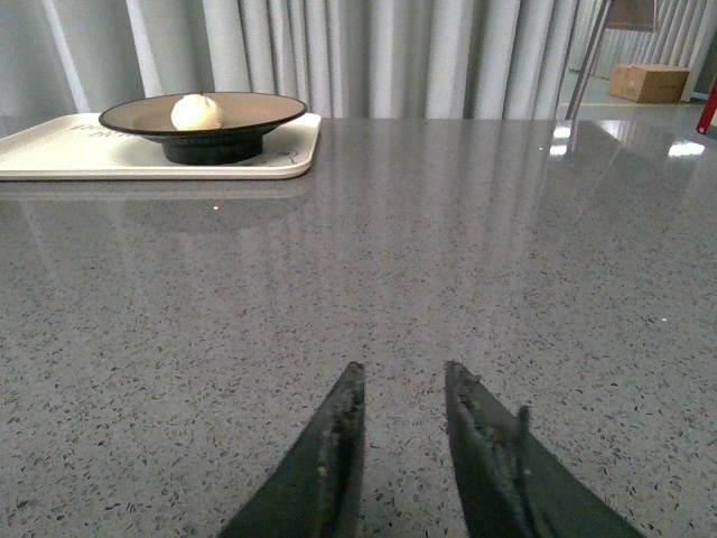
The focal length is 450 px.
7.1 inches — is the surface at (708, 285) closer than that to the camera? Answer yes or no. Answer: No
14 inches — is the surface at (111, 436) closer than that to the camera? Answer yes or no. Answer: Yes
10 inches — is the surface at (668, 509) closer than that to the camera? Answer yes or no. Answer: Yes
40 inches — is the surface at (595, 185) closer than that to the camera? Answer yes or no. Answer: Yes
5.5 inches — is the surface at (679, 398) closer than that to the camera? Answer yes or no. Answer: No
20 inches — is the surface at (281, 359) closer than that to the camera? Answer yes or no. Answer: Yes
